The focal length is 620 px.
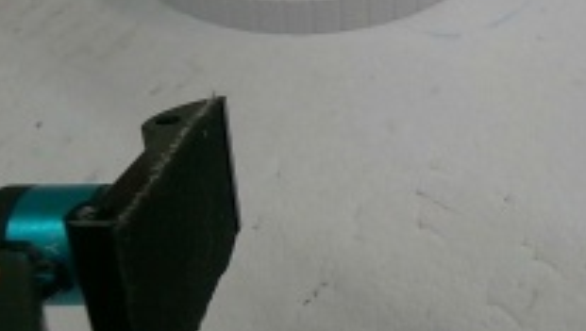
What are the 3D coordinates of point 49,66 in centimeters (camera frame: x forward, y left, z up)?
(23.1, 8.3, 3.5)

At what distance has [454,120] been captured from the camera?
0.20 m

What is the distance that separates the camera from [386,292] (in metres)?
0.16

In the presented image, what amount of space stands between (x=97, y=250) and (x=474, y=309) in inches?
4.24

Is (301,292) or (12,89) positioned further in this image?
(12,89)

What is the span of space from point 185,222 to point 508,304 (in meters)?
0.10

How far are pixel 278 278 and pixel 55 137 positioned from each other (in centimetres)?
9.1

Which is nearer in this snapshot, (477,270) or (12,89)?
(477,270)

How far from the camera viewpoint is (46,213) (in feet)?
0.29

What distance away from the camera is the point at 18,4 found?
0.26 meters

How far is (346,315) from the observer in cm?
15.9

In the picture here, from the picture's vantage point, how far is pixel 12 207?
0.09 meters

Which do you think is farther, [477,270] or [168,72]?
[168,72]

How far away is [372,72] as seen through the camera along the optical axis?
213 millimetres

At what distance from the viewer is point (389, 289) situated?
162 mm

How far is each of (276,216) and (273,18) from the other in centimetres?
8.2

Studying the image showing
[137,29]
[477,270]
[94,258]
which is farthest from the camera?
[137,29]

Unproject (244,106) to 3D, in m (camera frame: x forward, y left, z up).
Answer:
(0.210, 0.015, 0.020)

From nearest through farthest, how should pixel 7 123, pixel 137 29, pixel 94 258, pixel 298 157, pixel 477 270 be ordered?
pixel 94 258 → pixel 477 270 → pixel 298 157 → pixel 7 123 → pixel 137 29

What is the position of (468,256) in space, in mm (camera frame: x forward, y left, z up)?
(165, -49, -25)

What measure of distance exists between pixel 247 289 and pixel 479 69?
4.33 inches

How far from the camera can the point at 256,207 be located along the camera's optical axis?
184mm
